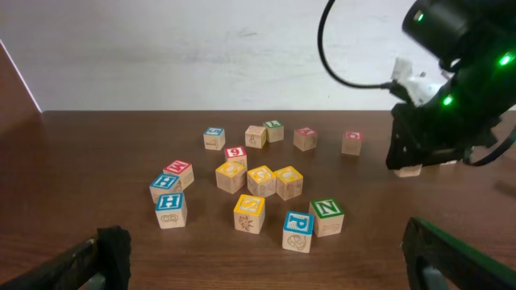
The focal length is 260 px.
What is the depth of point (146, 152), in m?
0.470
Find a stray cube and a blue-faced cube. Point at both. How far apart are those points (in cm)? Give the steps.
Stray cube: at (298, 226), depth ~ 27.8 cm
Blue-faced cube: at (171, 205), depth ~ 30.6 cm
Gap in the image plane ~ 14.6 cm
Depth gap = 30.6 - 27.8 = 2.8 cm
Distance = sqrt(gap in the image plane**2 + depth gap**2) = sqrt(14.6**2 + 2.8**2) = 14.9 cm
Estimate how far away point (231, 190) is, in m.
0.367
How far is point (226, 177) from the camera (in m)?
0.360
